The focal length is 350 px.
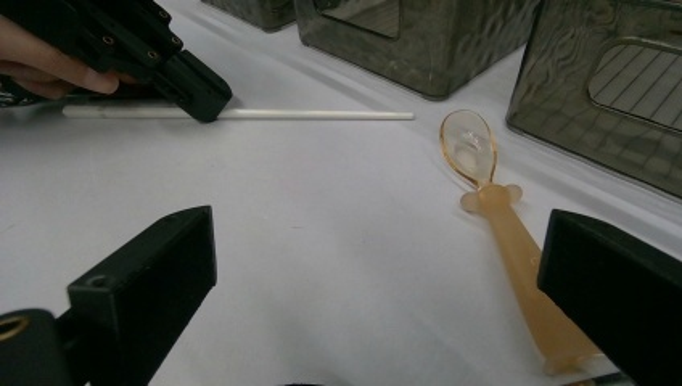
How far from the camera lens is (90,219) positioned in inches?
7.16

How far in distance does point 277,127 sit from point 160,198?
0.263 ft

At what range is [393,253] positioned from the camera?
152 mm

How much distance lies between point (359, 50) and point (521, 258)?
0.182 meters

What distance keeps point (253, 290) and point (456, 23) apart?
17.4 centimetres

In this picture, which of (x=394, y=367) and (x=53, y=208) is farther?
(x=53, y=208)

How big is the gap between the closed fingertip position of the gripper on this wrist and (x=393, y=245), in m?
0.047

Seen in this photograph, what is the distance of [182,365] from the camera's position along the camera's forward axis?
12.8cm

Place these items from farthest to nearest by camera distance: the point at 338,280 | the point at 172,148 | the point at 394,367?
1. the point at 172,148
2. the point at 338,280
3. the point at 394,367

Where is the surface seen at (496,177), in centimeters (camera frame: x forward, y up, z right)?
(17.7, 0.9, 8.0)

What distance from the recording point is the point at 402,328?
0.426 ft

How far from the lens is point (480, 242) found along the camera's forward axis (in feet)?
0.499

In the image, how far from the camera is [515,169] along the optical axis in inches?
7.09

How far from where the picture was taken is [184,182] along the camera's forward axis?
19.4cm

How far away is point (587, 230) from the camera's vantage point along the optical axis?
80 mm

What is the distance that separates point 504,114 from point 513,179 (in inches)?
2.16

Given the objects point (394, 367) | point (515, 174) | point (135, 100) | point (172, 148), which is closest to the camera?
point (394, 367)

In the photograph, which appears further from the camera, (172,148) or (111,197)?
(172,148)

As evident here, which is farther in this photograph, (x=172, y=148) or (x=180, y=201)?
(x=172, y=148)

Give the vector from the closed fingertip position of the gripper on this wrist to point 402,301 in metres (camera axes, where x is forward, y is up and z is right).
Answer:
(0.025, -0.034, 0.016)

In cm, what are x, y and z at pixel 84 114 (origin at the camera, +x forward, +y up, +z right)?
(25.1, 5.8, -18.5)

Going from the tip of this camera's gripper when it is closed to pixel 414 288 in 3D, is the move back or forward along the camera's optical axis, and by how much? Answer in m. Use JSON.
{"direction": "forward", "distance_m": 0.028}

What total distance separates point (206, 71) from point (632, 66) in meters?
0.270

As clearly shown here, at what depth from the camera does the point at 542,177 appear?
0.573ft

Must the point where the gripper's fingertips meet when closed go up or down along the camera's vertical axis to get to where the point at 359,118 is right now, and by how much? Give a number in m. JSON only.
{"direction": "up", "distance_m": 0.056}

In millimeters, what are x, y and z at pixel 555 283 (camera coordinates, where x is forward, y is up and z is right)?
(90, -23, 56)

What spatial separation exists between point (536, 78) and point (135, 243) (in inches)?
7.45
